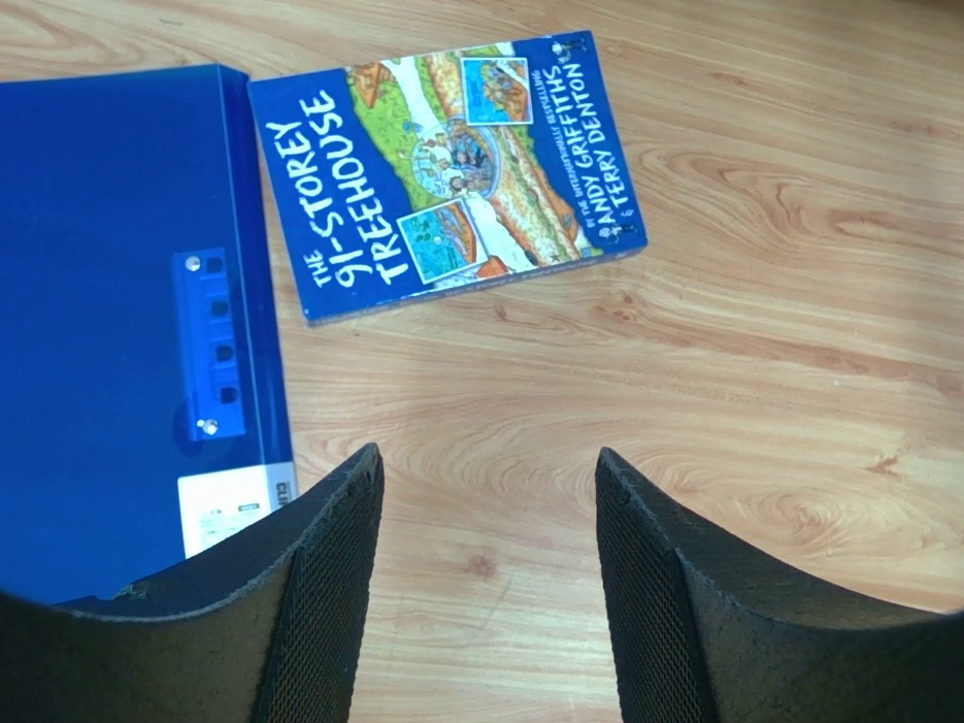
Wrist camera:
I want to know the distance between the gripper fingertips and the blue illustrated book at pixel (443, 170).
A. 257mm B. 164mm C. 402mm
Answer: A
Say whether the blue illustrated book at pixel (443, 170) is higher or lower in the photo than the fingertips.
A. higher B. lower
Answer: A
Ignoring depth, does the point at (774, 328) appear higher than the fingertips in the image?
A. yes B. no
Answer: A
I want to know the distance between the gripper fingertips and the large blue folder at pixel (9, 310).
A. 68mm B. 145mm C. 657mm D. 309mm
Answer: D
